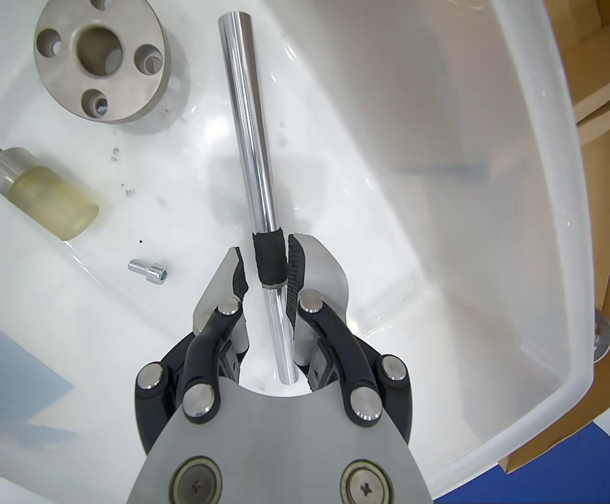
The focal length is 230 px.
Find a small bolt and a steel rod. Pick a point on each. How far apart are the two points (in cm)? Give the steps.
Small bolt: pixel (148, 271), depth ≈ 14.2 cm
Steel rod: pixel (248, 119), depth ≈ 11.4 cm
Difference in the image plane ≈ 10.4 cm
Depth difference = 14.2 − 11.4 = 2.8 cm
Distance = √(difference in the image plane² + depth difference²) = √(10.4² + 2.8²) = 10.8 cm
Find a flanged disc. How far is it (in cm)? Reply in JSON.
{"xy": [103, 62], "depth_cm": 10.1}
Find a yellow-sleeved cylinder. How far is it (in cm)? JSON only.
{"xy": [47, 195], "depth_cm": 11.2}
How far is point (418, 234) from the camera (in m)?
0.165
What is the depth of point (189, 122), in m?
0.123
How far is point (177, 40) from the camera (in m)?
0.109
